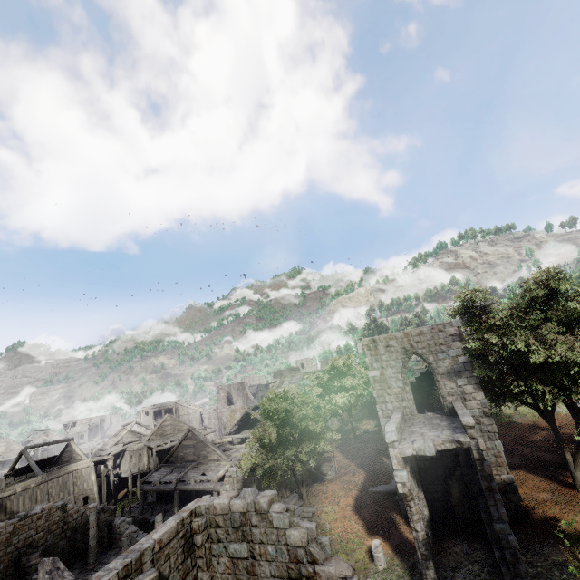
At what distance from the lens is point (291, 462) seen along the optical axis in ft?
60.4

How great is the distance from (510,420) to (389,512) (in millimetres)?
14875

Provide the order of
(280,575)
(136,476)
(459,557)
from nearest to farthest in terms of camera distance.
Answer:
(280,575)
(459,557)
(136,476)

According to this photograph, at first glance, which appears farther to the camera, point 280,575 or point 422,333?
point 422,333

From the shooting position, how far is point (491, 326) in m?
16.1

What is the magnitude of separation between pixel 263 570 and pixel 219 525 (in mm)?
1927

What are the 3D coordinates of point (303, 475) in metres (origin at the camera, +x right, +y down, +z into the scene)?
(0.92, 12.94, 20.25)

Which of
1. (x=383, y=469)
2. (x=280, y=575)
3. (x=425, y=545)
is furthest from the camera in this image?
(x=383, y=469)

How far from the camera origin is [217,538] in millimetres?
9883

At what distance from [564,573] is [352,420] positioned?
64.9 feet

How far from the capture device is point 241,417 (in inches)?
1438

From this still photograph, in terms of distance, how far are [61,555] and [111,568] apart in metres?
22.4

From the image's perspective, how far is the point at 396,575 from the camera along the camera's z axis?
13.3m

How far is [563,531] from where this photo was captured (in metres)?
13.3

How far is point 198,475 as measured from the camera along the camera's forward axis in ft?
81.9

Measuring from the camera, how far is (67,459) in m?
37.2

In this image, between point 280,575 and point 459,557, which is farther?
point 459,557

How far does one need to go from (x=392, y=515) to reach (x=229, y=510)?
12275 millimetres

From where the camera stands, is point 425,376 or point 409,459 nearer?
point 409,459

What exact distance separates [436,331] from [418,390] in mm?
7113

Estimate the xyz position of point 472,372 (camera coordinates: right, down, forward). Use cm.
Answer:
(1057, 480, 1678)

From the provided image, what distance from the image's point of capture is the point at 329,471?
22516mm

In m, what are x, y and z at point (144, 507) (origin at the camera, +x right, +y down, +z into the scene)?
(-13.89, 20.82, 27.70)
